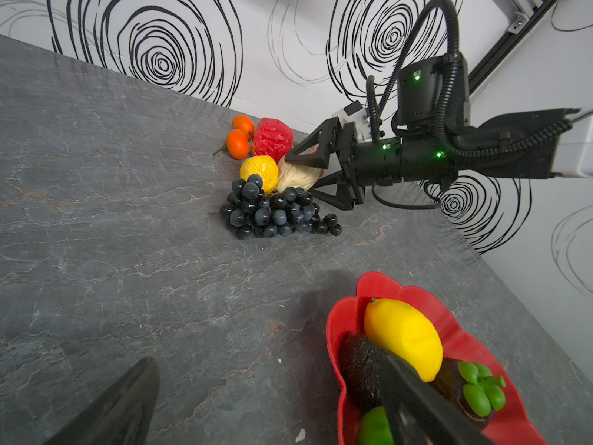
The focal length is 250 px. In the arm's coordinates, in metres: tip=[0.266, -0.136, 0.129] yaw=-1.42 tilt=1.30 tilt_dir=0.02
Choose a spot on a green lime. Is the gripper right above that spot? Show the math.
Green lime: pixel (370, 428)
Going straight down, the gripper lands at: (194, 428)
Error right in the picture ≈ 0.110 m
Error up in the picture ≈ -0.002 m
Picture right, in the arm's axes = (cos(yaw), sin(yaw)) = (cos(-1.42), sin(-1.42)) = (0.150, -0.989)
Picture up, in the arm's axes = (-sin(yaw), cos(yaw)) = (0.989, 0.150)
Move = error right × picture right + error up × picture up = 0.110 × (0.150, -0.989) + (-0.002) × (0.989, 0.150) = (0.015, -0.109) m
Goal = tip + move = (0.266, -0.136) + (0.015, -0.109) = (0.281, -0.245) m
Distance to move = √(0.015² + (-0.109)²) = 0.110 m
Lined up (within 0.02 m)? 0.110 ≥ 0.02, so no
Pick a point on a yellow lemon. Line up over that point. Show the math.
Yellow lemon: pixel (397, 326)
Going straight down, the gripper lands at: (194, 428)
Error right in the picture ≈ 0.166 m
Error up in the picture ≈ 0.076 m
Picture right, in the arm's axes = (cos(yaw), sin(yaw)) = (cos(-1.42), sin(-1.42)) = (0.150, -0.989)
Picture up, in the arm's axes = (-sin(yaw), cos(yaw)) = (0.989, 0.150)
Move = error right × picture right + error up × picture up = 0.166 × (0.150, -0.989) + 0.076 × (0.989, 0.150) = (0.100, -0.153) m
Goal = tip + move = (0.266, -0.136) + (0.100, -0.153) = (0.366, -0.289) m
Distance to move = √(0.100² + (-0.153)²) = 0.183 m
Lined up already (within 0.02 m)? 0.183 ≥ 0.02, so no
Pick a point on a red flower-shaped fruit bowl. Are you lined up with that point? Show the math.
Red flower-shaped fruit bowl: pixel (511, 428)
Going straight down, the gripper lands at: (194, 428)
Error right in the picture ≈ 0.312 m
Error up in the picture ≈ 0.014 m
Picture right, in the arm's axes = (cos(yaw), sin(yaw)) = (cos(-1.42), sin(-1.42)) = (0.150, -0.989)
Picture up, in the arm's axes = (-sin(yaw), cos(yaw)) = (0.989, 0.150)
Move = error right × picture right + error up × picture up = 0.312 × (0.150, -0.989) + 0.014 × (0.989, 0.150) = (0.061, -0.306) m
Goal = tip + move = (0.266, -0.136) + (0.061, -0.306) = (0.327, -0.442) m
Distance to move = √(0.061² + (-0.306)²) = 0.312 m
Lined up (within 0.02 m)? 0.312 ≥ 0.02, so no
